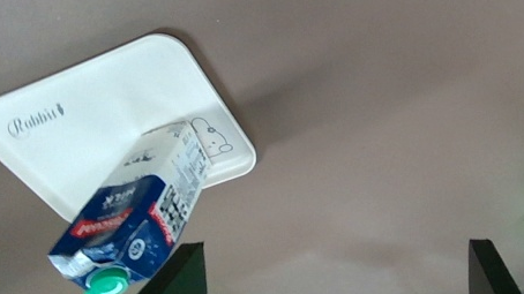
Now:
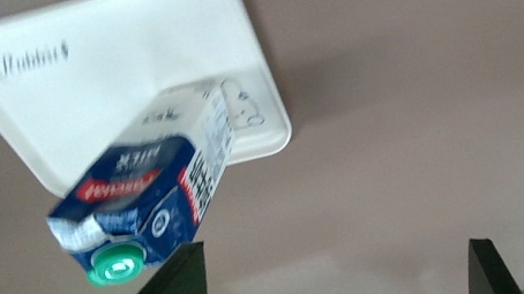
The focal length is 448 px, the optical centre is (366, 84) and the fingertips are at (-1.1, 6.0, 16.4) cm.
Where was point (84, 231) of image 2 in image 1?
[76, 262]
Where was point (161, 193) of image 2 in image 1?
[133, 226]
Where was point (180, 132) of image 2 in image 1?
[151, 172]
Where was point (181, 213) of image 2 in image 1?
[155, 238]
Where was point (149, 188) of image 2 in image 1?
[123, 224]
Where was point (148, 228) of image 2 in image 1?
[125, 254]
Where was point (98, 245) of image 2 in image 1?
[89, 270]
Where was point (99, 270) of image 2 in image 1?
[93, 289]
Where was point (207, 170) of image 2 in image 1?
[179, 198]
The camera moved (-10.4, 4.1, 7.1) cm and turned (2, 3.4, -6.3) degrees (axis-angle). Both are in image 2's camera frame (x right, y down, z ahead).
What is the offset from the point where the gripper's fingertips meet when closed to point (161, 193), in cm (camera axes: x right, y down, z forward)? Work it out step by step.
In image 1: (133, 226)
Lens distortion: small
Corrected for the turn = (133, 226) rotated by (-2, -3.4, 6.3) degrees = (79, 219)
Shift in x = 79 - 161 = -82 px
Pixels from centre = 79 - 366 = -287 px
Depth = (focal length × move right - pixels from centre × move ahead) / shift = (448 × (-10.4) - (-287) × 7.1) / (-82) = (-4659.2 - (-2037.7)) / (-82) = -2621.5 / (-82) = 32.0 cm
Right of the camera ≈ -14.8 cm
Down from the camera ≈ 7.8 cm
Offset = (right, down, depth) - fingertips = (-14.8, 7.8, 32.0) - (-1.1, 6.0, 16.4) = (-13.7, 1.8, 15.6) cm
Would closing now pinch that exact spot? no
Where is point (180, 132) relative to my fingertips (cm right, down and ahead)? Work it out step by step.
In image 1: (151, 172)
Lens distortion: small
Corrected for the turn = (151, 172) rotated by (-2, -3.4, 6.3) degrees = (106, 165)
Shift in x = 106 - 180 = -74 px
Pixels from centre = 106 - 366 = -260 px
Depth = (focal length × move right - pixels from centre × move ahead) / shift = (448 × (-10.4) - (-260) × 7.1) / (-74) = (-4659.2 - (-1846)) / (-74) = -2813.2 / (-74) = 38.0 cm
Right of the camera = (x - centre x) × depth / focal length = (180 - 366) × 38.0 / 448 = -15.8 cm
Down from the camera = (y - centre y) × depth / focal length = (132 - 84) × 38.0 / 448 = 4.1 cm
Offset = (right, down, depth) - fingertips = (-15.8, 4.1, 38.0) - (-1.1, 6.0, 16.4) = (-14.7, -1.9, 21.6) cm
Would closing now pinch that exact spot? no
